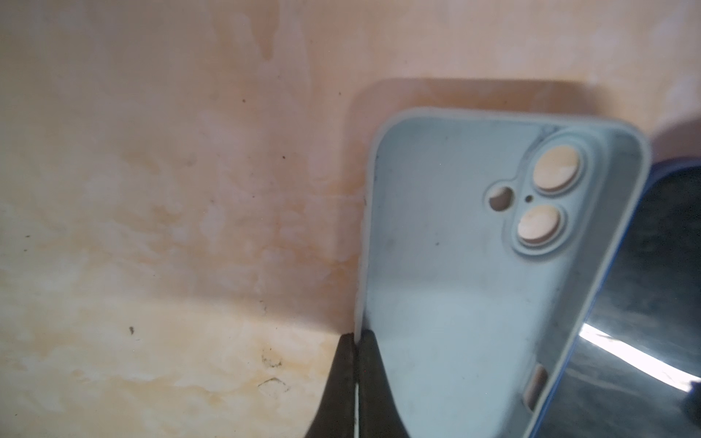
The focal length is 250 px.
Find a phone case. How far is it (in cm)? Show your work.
Position in the image: (473, 304)
Edges: (360, 265), (599, 285)
Size in pixels = √((599 − 360)² + (285 − 265)²) = 240 px
Actual size ≈ 8.3 cm
Distance = focal length × actual size / size in pixels = 250 × 8.3 / 240 = 8.6 cm
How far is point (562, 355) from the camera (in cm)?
9.5
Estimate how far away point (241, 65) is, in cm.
6.8
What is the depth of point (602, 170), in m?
0.08
